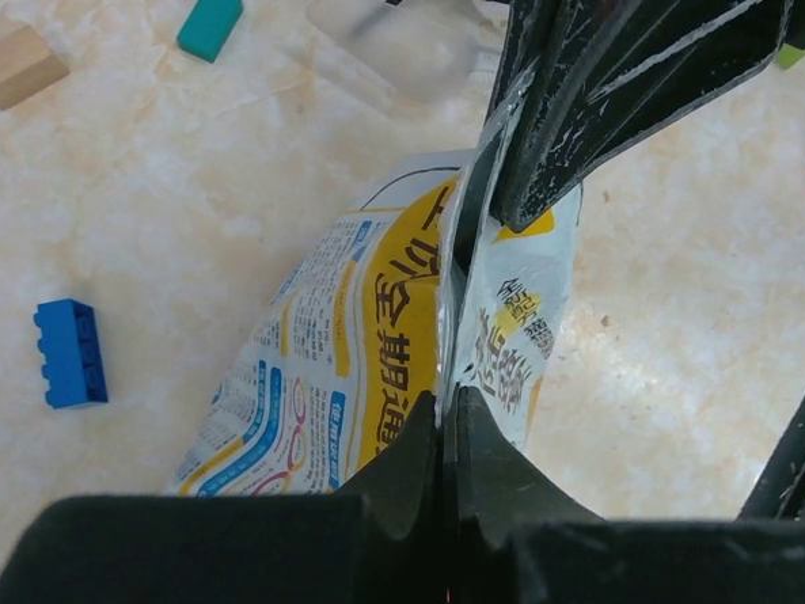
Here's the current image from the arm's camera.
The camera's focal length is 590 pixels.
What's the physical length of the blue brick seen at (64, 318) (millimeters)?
62 millimeters

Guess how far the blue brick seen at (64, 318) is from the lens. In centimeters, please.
34.7 centimeters

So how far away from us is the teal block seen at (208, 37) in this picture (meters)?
0.407 meters

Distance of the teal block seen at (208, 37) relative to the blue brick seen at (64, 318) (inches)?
8.5 inches

